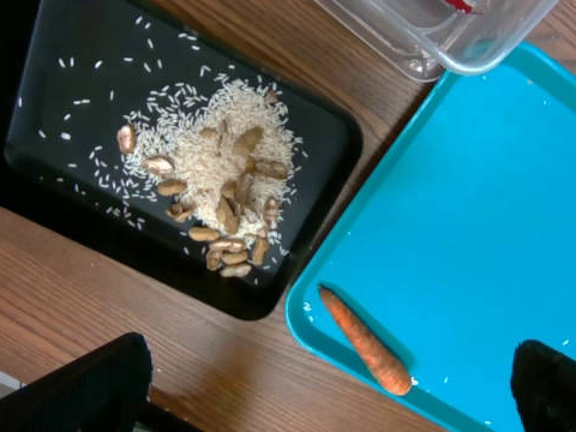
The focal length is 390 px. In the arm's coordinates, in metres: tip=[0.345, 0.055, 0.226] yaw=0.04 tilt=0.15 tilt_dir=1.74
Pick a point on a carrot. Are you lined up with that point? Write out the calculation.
Carrot: at (388, 371)
Where the gripper would land: (337, 174)
Gap right in the picture ≈ 0.047 m
Gap up in the picture ≈ -0.172 m
Picture right, in the arm's axes = (cos(yaw), sin(yaw)) = (cos(0.04), sin(0.04)) = (0.999, 0.040)
Picture up, in the arm's axes = (-sin(yaw), cos(yaw)) = (-0.040, 0.999)
Move = gap right * picture right + gap up * picture up = 0.047 * (0.999, 0.040) + (-0.172) * (-0.040, 0.999) = (0.054, -0.170) m
Goal = tip + move = (0.345, 0.055) + (0.054, -0.170) = (0.399, -0.115) m
Distance to move = sqrt(0.054^2 + (-0.170)^2) = 0.178 m
Lined up (within 0.02 m)? 0.178 >= 0.02, so no
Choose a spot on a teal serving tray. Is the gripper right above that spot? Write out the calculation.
Teal serving tray: at (525, 232)
Where the gripper would land: (337, 174)
Gap right in the picture ≈ 0.157 m
Gap up in the picture ≈ -0.046 m
Picture right, in the arm's axes = (cos(yaw), sin(yaw)) = (cos(0.04), sin(0.04)) = (0.999, 0.040)
Picture up, in the arm's axes = (-sin(yaw), cos(yaw)) = (-0.040, 0.999)
Move = gap right * picture right + gap up * picture up = 0.157 * (0.999, 0.040) + (-0.046) * (-0.040, 0.999) = (0.159, -0.040) m
Goal = tip + move = (0.345, 0.055) + (0.159, -0.040) = (0.504, 0.015) m
Distance to move = sqrt(0.159^2 + (-0.040)^2) = 0.164 m
Lined up (within 0.02 m)? 0.164 >= 0.02, so no
